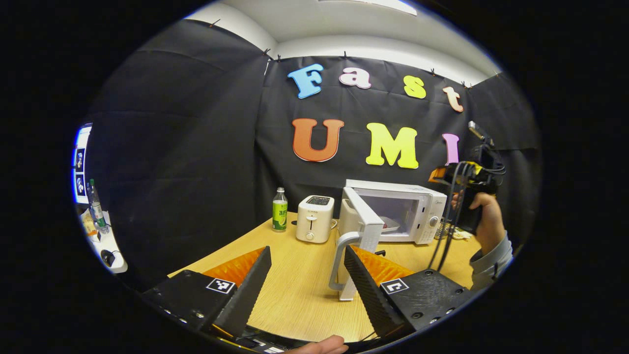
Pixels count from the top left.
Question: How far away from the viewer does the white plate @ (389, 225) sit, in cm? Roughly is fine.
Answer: approximately 57 cm

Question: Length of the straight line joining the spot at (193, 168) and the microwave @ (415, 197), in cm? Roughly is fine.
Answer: approximately 92 cm

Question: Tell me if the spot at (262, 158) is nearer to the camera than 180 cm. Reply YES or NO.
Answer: YES

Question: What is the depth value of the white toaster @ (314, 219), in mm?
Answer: approximately 503 mm

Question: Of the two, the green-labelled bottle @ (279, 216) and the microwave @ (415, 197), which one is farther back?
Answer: the green-labelled bottle

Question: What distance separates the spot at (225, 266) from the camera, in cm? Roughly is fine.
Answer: approximately 9 cm

